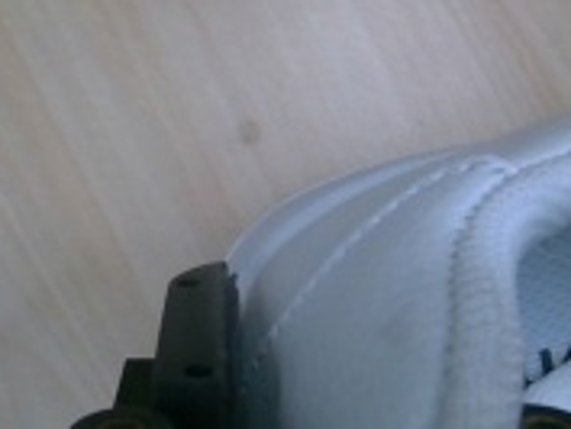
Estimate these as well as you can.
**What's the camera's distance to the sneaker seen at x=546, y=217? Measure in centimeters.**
8.7 cm.

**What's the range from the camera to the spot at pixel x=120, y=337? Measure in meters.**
0.178 m.

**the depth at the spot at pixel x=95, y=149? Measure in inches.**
7.1 in.

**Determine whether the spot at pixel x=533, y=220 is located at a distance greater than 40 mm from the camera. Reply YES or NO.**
YES.

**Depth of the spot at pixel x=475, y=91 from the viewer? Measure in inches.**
7.4 in.

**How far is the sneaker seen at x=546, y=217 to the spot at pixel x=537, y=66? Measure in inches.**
4.5 in.

